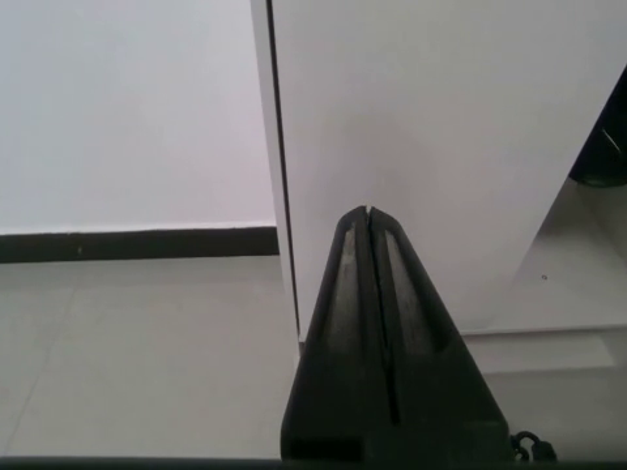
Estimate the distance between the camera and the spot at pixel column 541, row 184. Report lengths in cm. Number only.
30.1
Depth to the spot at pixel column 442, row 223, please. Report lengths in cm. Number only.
32.8
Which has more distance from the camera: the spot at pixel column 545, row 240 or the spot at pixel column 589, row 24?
spot at pixel column 545, row 240
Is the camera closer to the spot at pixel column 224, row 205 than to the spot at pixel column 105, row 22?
Nope
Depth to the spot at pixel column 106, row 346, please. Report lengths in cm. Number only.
59.2
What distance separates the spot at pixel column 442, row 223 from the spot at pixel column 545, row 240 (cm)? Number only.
28.9
